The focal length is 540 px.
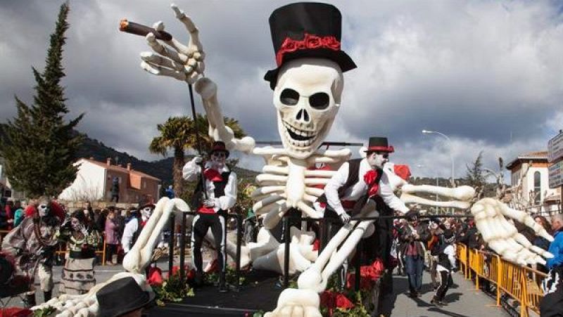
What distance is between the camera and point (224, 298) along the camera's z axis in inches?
274

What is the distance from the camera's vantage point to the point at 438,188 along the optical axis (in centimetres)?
652

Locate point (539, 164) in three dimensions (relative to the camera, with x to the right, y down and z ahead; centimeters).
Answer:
(2531, 55, 5316)

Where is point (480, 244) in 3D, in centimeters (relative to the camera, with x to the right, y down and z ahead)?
(477, 206, 1298)

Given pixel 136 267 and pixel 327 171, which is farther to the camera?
pixel 327 171

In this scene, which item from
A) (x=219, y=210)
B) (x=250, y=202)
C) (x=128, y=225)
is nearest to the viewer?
(x=219, y=210)

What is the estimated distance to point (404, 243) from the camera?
11.6m

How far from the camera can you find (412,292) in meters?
11.1

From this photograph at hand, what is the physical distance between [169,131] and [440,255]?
54.4 ft

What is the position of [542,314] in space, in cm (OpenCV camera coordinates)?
(271, 162, 562)

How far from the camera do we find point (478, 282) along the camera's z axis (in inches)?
503

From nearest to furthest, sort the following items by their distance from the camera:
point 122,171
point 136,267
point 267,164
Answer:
point 136,267
point 267,164
point 122,171

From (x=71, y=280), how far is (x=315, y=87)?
14.7ft

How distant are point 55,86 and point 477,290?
27.2 metres

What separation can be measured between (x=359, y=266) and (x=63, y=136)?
28593 mm

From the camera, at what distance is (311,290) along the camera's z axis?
5480mm

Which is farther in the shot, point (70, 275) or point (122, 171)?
point (122, 171)

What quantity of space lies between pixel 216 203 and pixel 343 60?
306cm

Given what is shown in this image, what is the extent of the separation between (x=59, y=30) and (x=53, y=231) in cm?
2804

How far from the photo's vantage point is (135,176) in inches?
2766

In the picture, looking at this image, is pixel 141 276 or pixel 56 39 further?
pixel 56 39

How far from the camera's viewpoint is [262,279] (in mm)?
9031

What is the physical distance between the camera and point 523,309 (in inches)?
321
